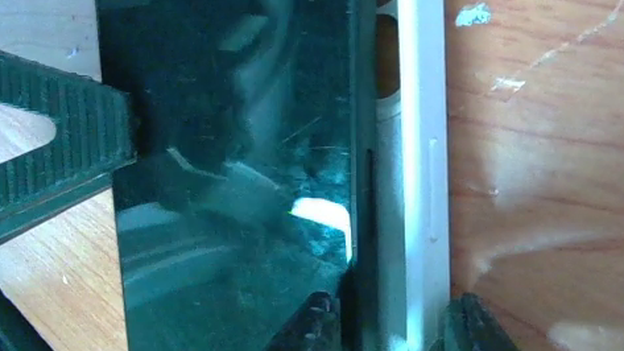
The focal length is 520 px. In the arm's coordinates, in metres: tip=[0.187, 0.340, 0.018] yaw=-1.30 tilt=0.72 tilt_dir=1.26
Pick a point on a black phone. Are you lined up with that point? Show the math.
Black phone: pixel (236, 0)
Where the gripper would land, going straight down: (395, 313)
Gap right in the image: about -0.027 m
Gap up in the image: about 0.058 m
Image right, in the arm's axes = (cos(yaw), sin(yaw)) = (cos(-1.30), sin(-1.30)) = (0.267, -0.964)
Image up, in the arm's axes = (-sin(yaw), cos(yaw)) = (0.964, 0.267)
Move = gap right * image right + gap up * image up = -0.027 * (0.267, -0.964) + 0.058 * (0.964, 0.267) = (0.049, 0.042) m
New position = tip + move = (0.187, 0.340) + (0.049, 0.042) = (0.236, 0.382) m
Length of the move = sqrt(0.049^2 + 0.042^2) = 0.065 m
Lined up (within 0.02 m)? 0.065 >= 0.02, so no
